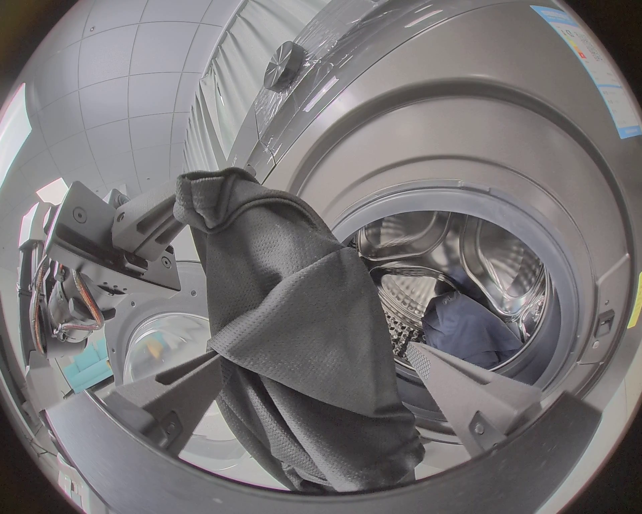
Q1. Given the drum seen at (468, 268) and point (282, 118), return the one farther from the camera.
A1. the drum seen at (468, 268)

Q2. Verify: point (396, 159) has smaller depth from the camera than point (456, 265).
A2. yes

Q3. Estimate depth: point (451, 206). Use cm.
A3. 10.1 cm

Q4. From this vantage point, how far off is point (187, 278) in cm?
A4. 23.1 cm

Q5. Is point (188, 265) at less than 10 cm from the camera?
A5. no

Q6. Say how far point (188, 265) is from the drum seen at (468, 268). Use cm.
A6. 55.5 cm

